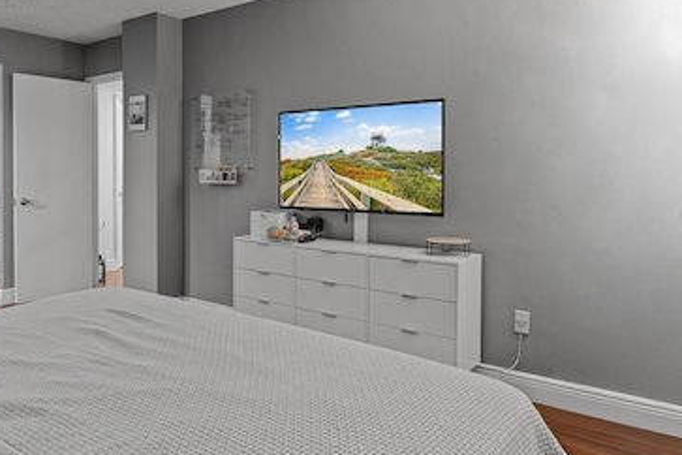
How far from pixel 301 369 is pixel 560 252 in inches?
80.3

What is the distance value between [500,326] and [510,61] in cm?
148

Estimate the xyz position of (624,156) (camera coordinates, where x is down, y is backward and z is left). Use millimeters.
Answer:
(-363, -3033, -1355)

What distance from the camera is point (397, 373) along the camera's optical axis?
1.65 metres

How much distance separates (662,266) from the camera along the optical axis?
9.86ft

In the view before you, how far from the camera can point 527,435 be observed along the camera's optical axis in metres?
1.51

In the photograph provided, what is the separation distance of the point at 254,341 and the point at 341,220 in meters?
2.15

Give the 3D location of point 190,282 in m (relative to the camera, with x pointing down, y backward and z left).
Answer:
(0.46, -4.73, 1.28)

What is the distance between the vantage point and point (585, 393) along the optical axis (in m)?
3.24

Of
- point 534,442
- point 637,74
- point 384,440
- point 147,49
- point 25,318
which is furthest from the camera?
point 147,49

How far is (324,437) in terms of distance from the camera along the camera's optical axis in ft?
4.12

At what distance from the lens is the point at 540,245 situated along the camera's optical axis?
3.29 metres

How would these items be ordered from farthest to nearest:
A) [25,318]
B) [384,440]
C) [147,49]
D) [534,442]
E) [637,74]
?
[147,49]
[637,74]
[25,318]
[534,442]
[384,440]

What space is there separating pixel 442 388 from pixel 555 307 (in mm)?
1905

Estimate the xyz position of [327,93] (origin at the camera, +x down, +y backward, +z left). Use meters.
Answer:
(-0.94, -3.91, 0.10)

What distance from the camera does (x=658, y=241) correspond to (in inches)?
118

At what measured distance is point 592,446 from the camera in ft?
9.51

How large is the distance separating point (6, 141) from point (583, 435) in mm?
4919

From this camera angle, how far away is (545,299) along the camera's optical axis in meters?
3.31

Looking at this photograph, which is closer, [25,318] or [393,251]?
[25,318]

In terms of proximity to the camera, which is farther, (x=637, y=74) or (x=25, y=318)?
(x=637, y=74)

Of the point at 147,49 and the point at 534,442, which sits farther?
the point at 147,49

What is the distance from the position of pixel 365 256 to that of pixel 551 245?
38.4 inches
